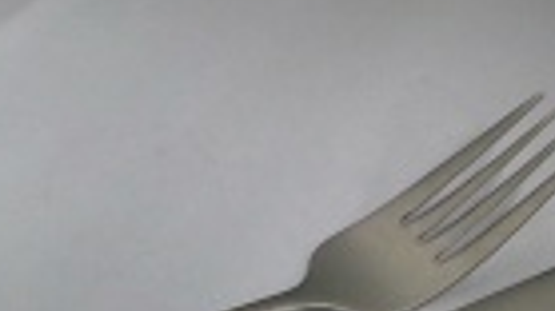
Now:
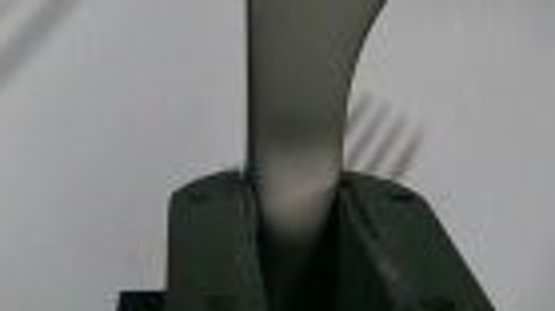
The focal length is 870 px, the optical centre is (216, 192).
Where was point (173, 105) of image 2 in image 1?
[224, 21]
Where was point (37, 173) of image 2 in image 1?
[77, 65]
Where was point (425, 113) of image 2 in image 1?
[484, 59]
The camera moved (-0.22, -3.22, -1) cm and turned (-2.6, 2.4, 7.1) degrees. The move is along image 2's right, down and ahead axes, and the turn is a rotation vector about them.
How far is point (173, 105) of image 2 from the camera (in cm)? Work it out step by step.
Match in image 1: (224, 21)
Lens distortion: small
Corrected for the turn = (224, 21) rotated by (2.6, -2.4, -7.1) degrees = (164, -18)
Shift in y = -18 - 105 = -123 px
Pixels from centre = -18 - 192 = -210 px
Depth = (focal length · move down - pixels from centre · move ahead) / shift = (870 · (-3.22) - (-210) · (-1)) / (-123) = (-2801.4 - 210) / (-123) = -3011.4 / (-123) = 24.5 cm
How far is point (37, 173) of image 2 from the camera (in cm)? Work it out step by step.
Match in image 1: (77, 65)
Lens distortion: small
Corrected for the turn = (77, 65) rotated by (2.6, -2.4, -7.1) degrees = (21, 44)
Shift in y = 44 - 173 = -129 px
Pixels from centre = 44 - 192 = -148 px
Depth = (focal length · move down - pixels from centre · move ahead) / shift = (870 · (-3.22) - (-148) · (-1)) / (-129) = (-2801.4 - 148) / (-129) = -2949.4 / (-129) = 22.9 cm
